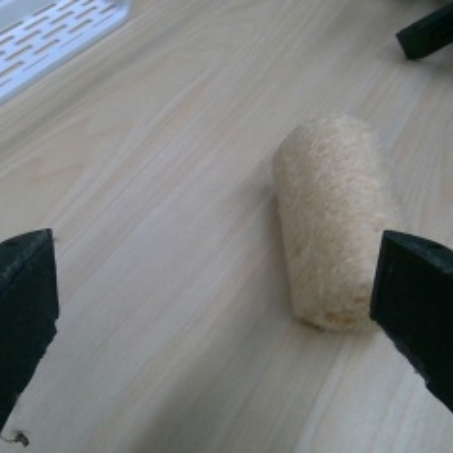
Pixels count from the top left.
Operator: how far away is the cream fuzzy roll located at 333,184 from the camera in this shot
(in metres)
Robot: It's roughly 0.155 m from the lens.
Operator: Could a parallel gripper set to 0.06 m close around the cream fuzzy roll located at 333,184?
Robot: yes
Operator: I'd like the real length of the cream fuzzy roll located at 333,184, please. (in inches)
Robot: 3.3 in.
